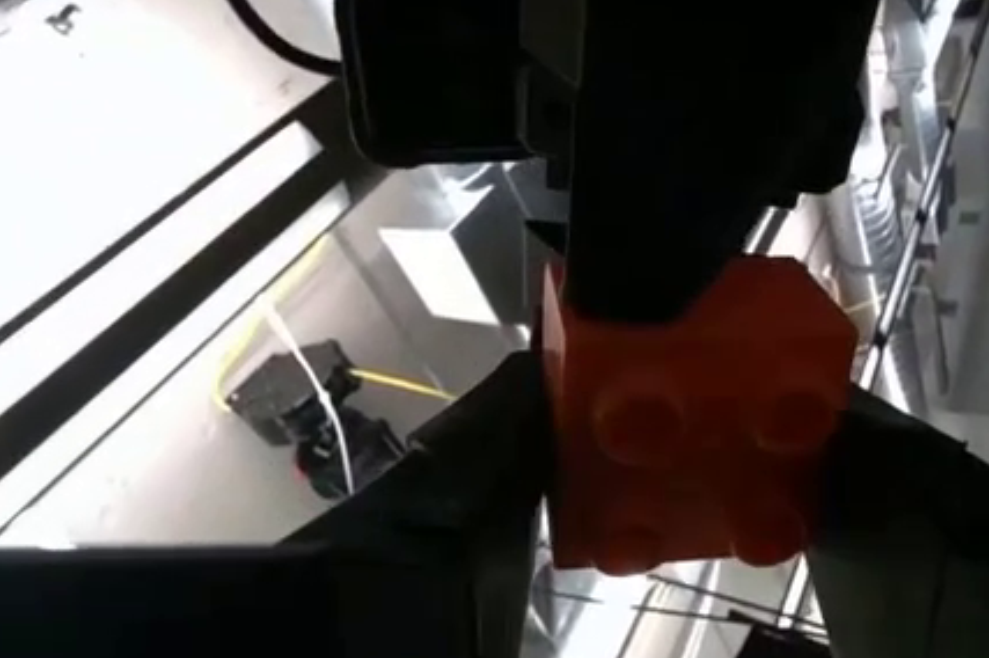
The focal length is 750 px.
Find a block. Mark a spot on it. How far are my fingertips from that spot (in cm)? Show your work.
Where the fingertips would meet: at (666, 396), depth ≈ 11.0 cm
Block: at (696, 408), depth ≈ 8.4 cm
Forward = object depth - fingertip depth = 8.4 - 11.0 = -2.6 cm
Right of the fingertips ≈ 0.1 cm
Down from the fingertips ≈ -0.3 cm
Straight-line distance = √(forward² + right² + down²) = √((-2.6)² + 0.1² + (-0.3)²) = 2.6 cm
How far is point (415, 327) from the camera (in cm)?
234.7
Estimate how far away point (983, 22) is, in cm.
483.7
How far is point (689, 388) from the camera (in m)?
0.083
